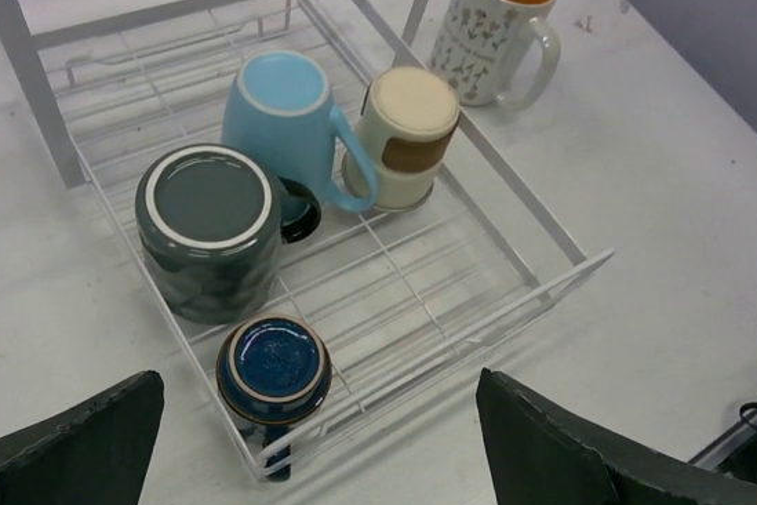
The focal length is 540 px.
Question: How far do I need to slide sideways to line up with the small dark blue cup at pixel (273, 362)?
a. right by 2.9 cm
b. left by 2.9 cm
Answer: b.

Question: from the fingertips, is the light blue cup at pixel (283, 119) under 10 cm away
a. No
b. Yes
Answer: a.

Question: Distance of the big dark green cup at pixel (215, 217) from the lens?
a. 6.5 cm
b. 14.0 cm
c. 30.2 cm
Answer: c.

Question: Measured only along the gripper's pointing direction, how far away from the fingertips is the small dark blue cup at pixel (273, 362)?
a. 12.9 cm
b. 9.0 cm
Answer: b.

